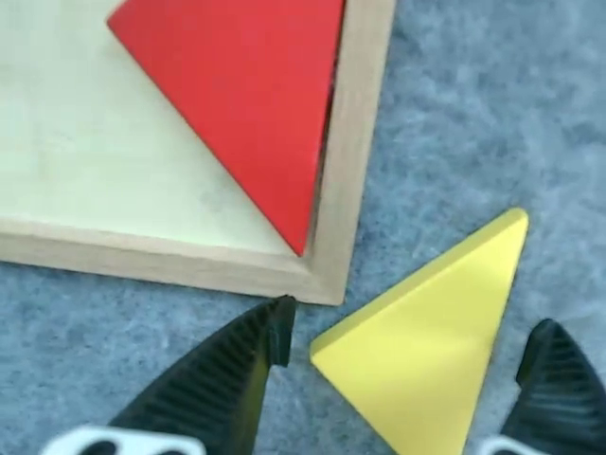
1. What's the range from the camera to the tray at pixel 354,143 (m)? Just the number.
0.096
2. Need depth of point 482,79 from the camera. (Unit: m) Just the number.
0.097
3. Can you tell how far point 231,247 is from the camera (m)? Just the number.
0.113
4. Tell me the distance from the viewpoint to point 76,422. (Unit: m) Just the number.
0.143
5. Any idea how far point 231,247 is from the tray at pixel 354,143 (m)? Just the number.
0.043
